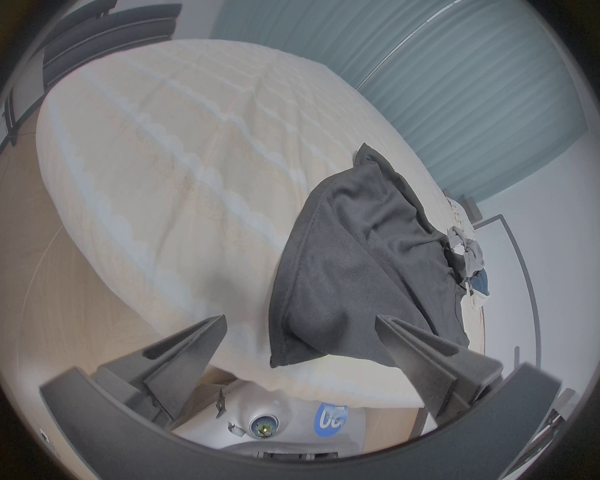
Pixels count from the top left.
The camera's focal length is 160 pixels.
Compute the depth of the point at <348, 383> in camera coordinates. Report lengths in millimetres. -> 115 millimeters.
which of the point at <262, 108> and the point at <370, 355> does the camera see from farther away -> The point at <262, 108>.
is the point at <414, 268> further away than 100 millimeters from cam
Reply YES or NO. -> YES.
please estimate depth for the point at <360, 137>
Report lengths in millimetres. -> 330 millimeters.
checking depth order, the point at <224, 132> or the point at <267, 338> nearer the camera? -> The point at <267, 338>.
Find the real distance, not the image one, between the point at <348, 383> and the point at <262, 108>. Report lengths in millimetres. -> 330 millimeters.
